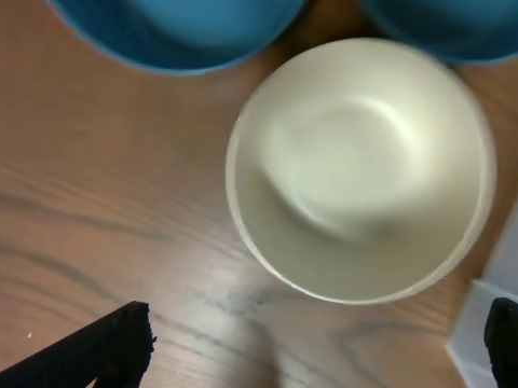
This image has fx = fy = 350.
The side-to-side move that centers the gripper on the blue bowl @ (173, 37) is 0.104 m to the left.
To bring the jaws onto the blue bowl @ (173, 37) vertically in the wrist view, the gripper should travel 0.063 m up.
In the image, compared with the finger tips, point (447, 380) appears lower.
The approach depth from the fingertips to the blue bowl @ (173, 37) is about 0.219 m.
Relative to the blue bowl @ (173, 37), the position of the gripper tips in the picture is lower.
